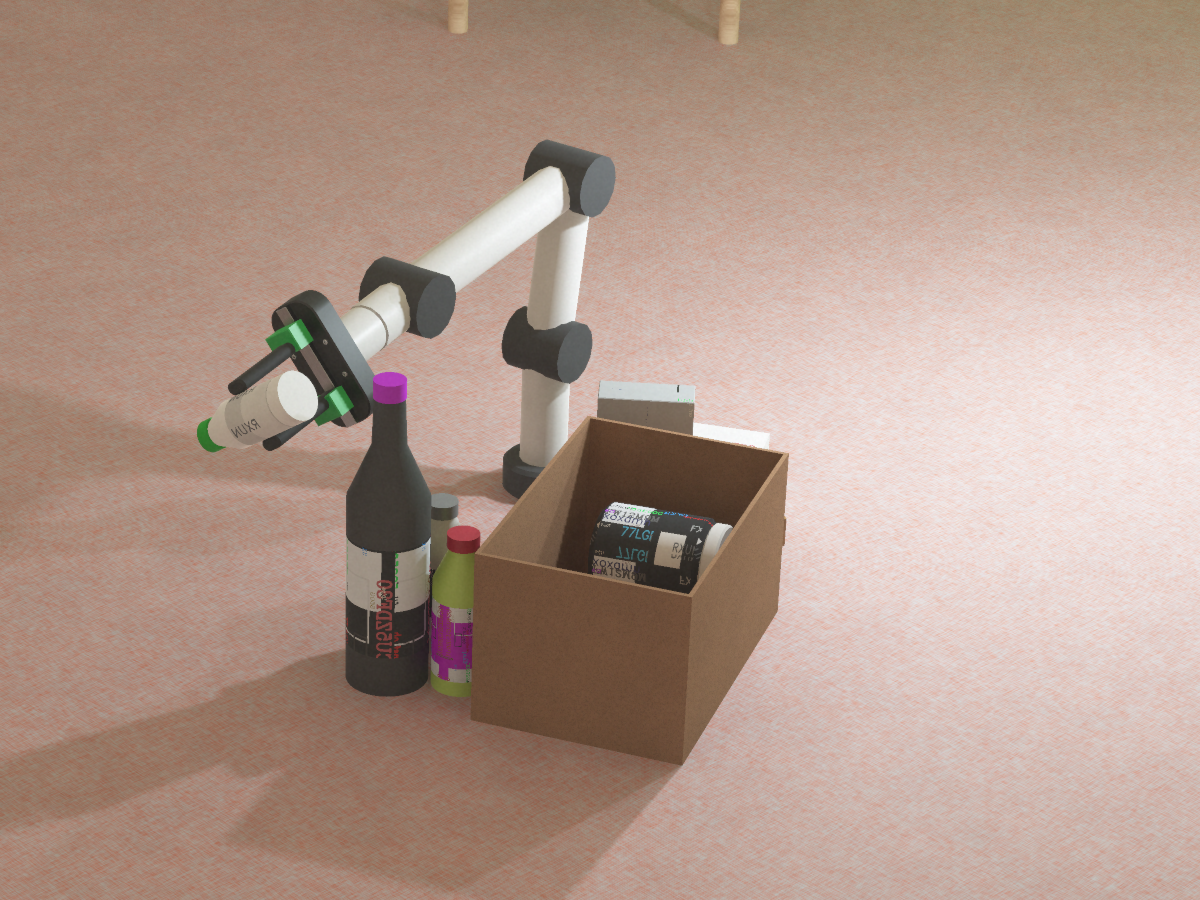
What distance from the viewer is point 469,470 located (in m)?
3.383

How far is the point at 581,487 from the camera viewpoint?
3130 millimetres

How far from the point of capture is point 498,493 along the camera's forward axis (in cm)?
333.9

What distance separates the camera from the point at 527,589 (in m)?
2.863

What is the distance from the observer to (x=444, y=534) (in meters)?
3.000

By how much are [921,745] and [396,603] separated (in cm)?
48.7

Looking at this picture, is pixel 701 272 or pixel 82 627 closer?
pixel 82 627

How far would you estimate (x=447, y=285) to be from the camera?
3.075 m

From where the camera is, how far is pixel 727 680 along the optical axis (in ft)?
9.822

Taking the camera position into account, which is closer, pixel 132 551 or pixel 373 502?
pixel 373 502

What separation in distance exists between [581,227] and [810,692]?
0.538 metres

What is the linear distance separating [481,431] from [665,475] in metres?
0.400

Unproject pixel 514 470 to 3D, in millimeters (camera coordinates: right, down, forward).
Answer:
(-87, 21, 3316)

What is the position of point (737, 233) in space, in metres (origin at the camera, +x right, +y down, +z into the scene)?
(0.167, -0.263, 3.977)

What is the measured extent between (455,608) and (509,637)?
0.234 ft

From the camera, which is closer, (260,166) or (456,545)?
(456,545)

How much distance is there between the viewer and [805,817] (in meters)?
2.820
